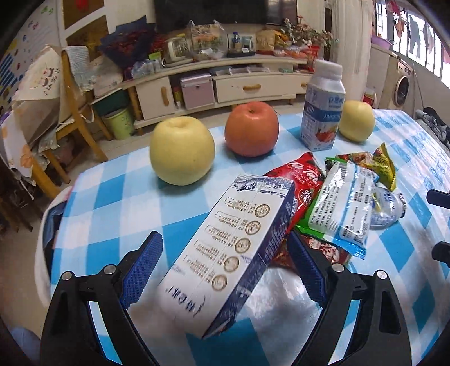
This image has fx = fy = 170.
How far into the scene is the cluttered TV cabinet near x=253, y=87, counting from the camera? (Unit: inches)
Looks like 45.0 inches.
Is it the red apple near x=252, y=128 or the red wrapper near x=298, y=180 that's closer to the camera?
The red wrapper is closer to the camera.
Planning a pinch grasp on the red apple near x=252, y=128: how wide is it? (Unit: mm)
72 millimeters, roughly.
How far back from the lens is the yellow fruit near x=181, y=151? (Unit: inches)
6.6 inches from the camera.
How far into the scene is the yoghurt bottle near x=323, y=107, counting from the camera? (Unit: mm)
I'd estimate 185 millimeters.
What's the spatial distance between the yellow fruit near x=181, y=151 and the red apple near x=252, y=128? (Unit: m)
Around 0.088 meters, point to point.
